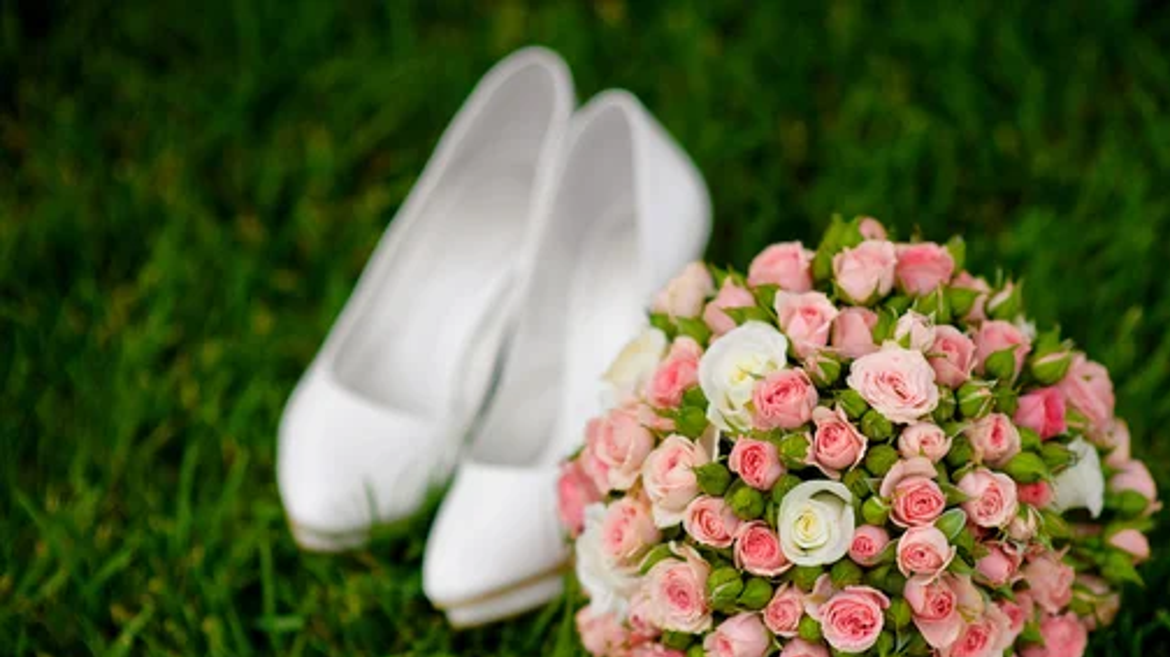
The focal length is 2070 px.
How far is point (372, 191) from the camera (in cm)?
115.8
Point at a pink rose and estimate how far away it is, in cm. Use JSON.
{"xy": [672, 477], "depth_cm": 77.6}
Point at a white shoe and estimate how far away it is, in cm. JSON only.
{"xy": [565, 356], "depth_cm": 104.0}
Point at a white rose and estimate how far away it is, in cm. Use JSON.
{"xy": [602, 567], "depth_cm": 81.2}
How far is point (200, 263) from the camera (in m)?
1.12
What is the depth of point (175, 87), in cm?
120.7
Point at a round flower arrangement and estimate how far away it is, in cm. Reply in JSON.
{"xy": [850, 516], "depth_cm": 76.1}
